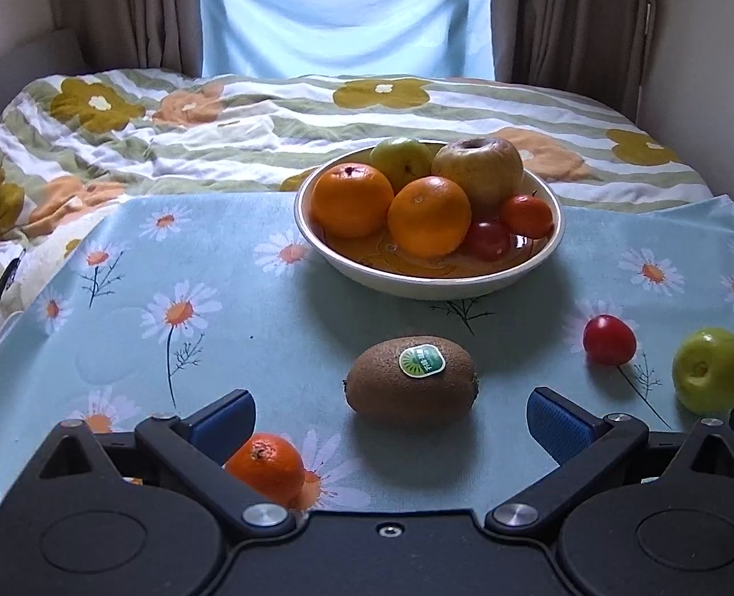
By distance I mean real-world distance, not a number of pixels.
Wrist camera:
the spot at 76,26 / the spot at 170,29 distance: 17 in
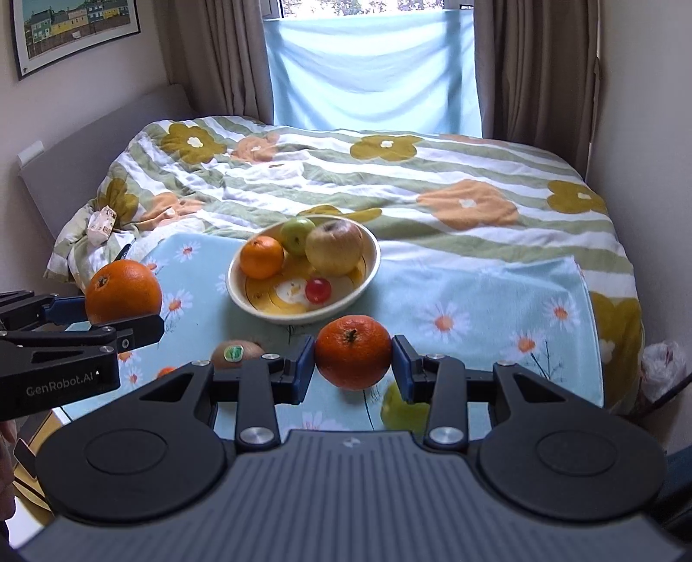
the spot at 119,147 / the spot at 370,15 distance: 54 in
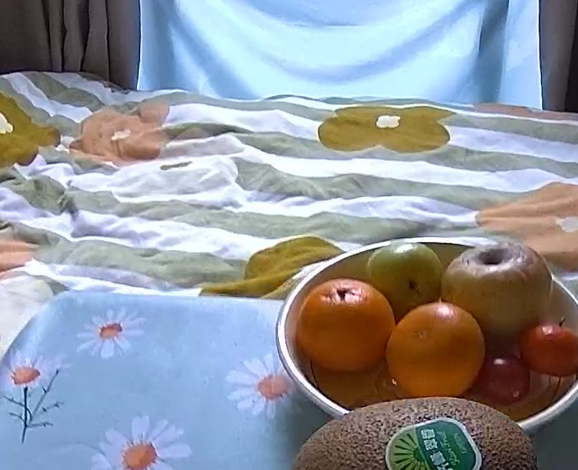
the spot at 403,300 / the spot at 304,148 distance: 32 in
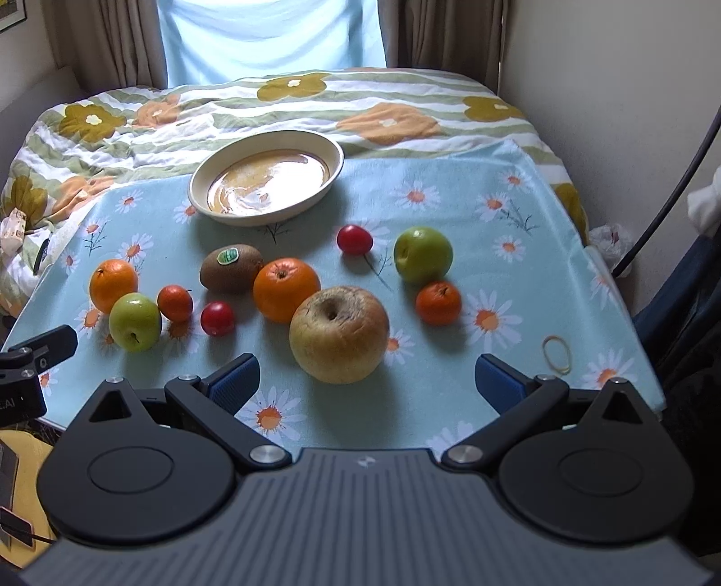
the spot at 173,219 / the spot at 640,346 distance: 21 in
